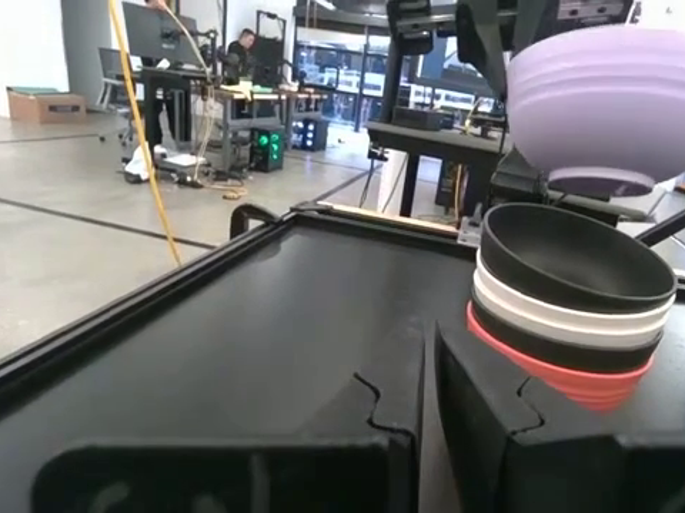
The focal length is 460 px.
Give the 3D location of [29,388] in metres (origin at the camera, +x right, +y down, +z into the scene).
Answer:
(-0.231, 0.098, 0.363)

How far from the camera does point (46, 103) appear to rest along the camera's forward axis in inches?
231.56

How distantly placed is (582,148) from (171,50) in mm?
4629

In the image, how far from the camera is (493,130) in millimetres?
1392

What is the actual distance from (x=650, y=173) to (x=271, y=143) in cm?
509.7

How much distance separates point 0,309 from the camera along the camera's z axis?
216.3 centimetres

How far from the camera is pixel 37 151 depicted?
4.990 m

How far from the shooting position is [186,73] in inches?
174.14

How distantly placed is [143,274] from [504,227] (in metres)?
2.560

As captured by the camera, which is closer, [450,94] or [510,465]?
[510,465]

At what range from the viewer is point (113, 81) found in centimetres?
599.7

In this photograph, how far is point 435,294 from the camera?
1.971ft

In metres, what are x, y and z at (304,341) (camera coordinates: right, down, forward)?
(-0.036, 0.084, 0.461)

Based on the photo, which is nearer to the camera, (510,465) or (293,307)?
(510,465)

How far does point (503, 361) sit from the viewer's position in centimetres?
7.8

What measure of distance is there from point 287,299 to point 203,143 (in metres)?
4.675

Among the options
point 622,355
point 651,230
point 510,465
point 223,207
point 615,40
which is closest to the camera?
point 510,465

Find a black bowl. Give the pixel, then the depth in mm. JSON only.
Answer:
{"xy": [577, 257], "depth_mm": 403}
